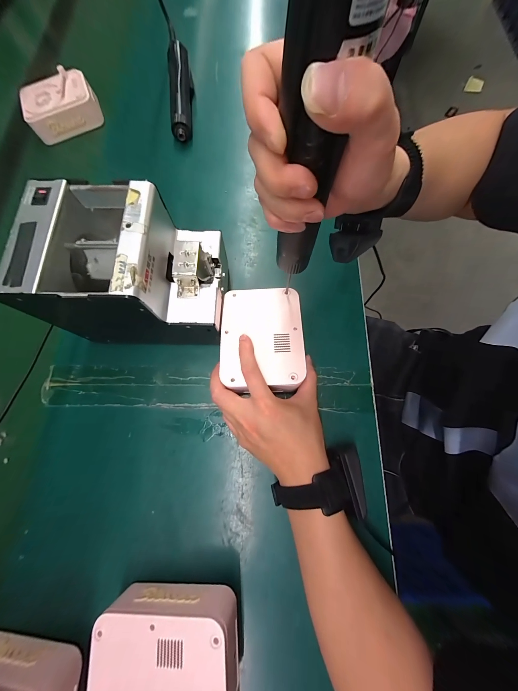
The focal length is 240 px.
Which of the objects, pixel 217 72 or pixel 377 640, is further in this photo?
pixel 217 72

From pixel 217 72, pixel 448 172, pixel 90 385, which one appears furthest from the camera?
pixel 217 72

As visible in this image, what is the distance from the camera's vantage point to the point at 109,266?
25.0 cm

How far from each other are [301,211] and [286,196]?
0.57 inches

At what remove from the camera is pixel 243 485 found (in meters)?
0.293

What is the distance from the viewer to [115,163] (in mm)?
985

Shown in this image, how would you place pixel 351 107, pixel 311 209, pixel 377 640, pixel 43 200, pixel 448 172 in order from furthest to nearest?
pixel 448 172
pixel 43 200
pixel 377 640
pixel 311 209
pixel 351 107

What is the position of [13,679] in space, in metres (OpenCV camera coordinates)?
(-0.210, 0.286, 0.207)

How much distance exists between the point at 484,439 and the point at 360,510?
0.160 meters

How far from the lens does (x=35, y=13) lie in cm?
73.0

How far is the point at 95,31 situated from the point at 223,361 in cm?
124.3

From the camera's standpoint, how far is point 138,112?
91.9 centimetres

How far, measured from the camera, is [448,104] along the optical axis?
54.60 inches

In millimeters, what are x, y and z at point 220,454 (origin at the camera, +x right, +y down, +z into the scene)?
(-49, 138, 303)

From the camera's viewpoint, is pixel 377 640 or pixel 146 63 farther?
pixel 146 63

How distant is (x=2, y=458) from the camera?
0.319 m

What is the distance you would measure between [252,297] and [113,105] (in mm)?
1140

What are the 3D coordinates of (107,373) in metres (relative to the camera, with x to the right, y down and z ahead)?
(-0.209, 0.038, 0.333)

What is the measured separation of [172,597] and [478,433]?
14.47 inches

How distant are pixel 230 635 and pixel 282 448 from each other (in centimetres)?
17.5

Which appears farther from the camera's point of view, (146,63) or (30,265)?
(146,63)

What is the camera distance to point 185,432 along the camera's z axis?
31.2 cm

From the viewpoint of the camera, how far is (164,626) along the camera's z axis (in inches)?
8.44
